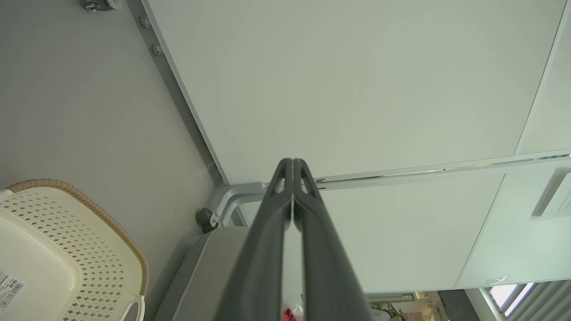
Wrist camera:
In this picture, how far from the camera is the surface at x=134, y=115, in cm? Approximately 62.6 centimetres
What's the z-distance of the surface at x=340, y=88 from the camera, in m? Approximately 0.702 metres
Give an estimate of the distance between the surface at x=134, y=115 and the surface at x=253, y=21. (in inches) Approximately 17.2 inches
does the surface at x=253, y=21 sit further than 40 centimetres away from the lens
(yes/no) Yes
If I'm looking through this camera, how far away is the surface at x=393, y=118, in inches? Approximately 29.3 inches
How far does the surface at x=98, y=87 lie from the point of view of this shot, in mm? Approximately 527 millimetres
